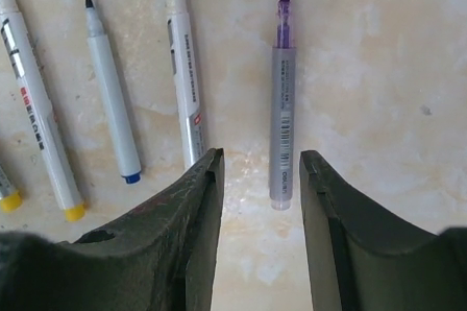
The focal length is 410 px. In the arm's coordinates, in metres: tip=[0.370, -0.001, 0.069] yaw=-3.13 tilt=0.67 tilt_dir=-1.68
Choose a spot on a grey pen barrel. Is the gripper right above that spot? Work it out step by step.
Grey pen barrel: pixel (281, 124)
Spot straight below the gripper: (254, 118)
Offset right in the image ≈ 0.013 m
Offset up in the image ≈ -0.002 m
Image right, in the arm's axes = (cos(yaw), sin(yaw)) = (cos(-3.13), sin(-3.13)) = (-1.000, -0.012)
Image up, in the arm's axes = (-sin(yaw), cos(yaw)) = (0.012, -1.000)
Move = offset right × image right + offset up × image up = 0.013 × (-1.000, -0.012) + (-0.002) × (0.012, -1.000) = (-0.013, 0.002) m
New position = tip + move = (0.370, -0.001) + (-0.013, 0.002) = (0.357, 0.001) m
Distance to move = √((-0.013)² + 0.002²) = 0.013 m
Lined up (within 0.02 m)? 0.013 < 0.02, so yes
